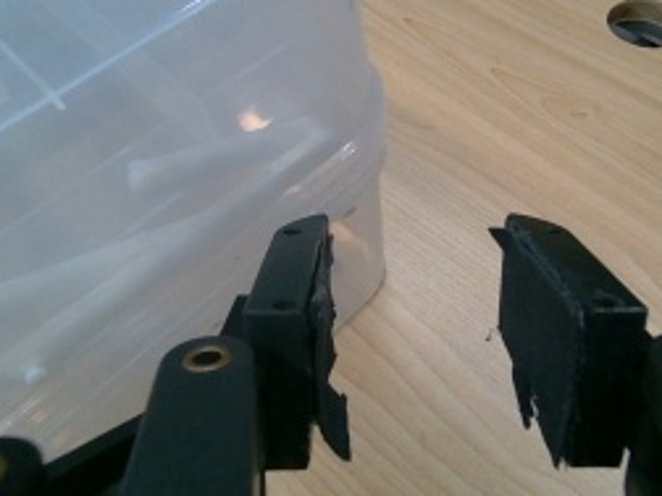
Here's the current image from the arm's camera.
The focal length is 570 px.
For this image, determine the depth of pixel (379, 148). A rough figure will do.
Close to 19 centimetres.
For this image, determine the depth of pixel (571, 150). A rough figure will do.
Close to 30 centimetres.
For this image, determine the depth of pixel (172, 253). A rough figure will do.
Close to 16 centimetres.
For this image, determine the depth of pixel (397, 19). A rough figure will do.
Close to 38 centimetres.
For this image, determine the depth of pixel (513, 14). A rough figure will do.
Close to 37 centimetres.
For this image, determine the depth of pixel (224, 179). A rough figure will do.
Close to 16 centimetres.
